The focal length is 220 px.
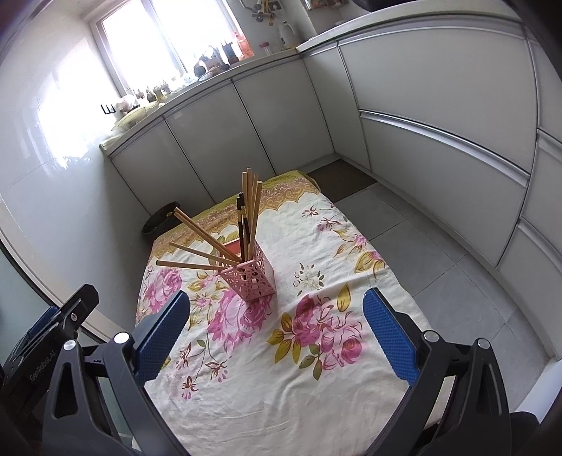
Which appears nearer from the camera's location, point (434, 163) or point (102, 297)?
point (434, 163)

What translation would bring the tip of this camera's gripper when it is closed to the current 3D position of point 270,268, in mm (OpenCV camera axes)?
(-14, 37, 303)

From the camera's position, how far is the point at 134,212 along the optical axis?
101.8 centimetres

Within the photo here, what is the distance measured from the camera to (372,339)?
26.7cm

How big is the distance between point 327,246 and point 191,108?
3.230 ft

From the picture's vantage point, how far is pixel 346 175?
1191 millimetres

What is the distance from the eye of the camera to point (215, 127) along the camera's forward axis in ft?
3.334

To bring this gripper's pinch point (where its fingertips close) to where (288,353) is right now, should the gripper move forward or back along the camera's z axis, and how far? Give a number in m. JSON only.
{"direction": "forward", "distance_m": 0.175}

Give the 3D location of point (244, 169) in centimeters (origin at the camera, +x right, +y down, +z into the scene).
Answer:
(-18.3, -36.0, 119.5)

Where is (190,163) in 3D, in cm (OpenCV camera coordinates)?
(-47.4, -37.8, 108.7)

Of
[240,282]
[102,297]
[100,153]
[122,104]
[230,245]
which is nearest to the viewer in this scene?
[240,282]

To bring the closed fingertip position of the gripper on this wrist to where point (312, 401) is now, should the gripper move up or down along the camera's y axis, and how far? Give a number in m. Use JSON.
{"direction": "down", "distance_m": 0.199}

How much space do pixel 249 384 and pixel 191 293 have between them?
10.97 inches

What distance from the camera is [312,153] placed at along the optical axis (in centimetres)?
124.7

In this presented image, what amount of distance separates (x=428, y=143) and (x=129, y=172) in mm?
1403

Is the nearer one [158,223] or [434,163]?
[434,163]

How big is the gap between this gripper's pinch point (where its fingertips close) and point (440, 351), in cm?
9.6

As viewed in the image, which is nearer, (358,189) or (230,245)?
(230,245)

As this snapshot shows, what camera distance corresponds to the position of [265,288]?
397 mm

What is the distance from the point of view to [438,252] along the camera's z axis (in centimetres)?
62.0

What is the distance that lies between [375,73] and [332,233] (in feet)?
1.920

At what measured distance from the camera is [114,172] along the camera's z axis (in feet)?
3.060

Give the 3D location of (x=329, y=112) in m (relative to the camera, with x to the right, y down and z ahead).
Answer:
(0.286, -0.659, 1.034)

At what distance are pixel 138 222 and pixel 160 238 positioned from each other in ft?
1.405

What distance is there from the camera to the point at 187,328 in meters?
0.411

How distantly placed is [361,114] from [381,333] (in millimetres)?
929

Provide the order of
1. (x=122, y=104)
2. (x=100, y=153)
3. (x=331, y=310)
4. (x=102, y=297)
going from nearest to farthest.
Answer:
(x=331, y=310) < (x=102, y=297) < (x=100, y=153) < (x=122, y=104)
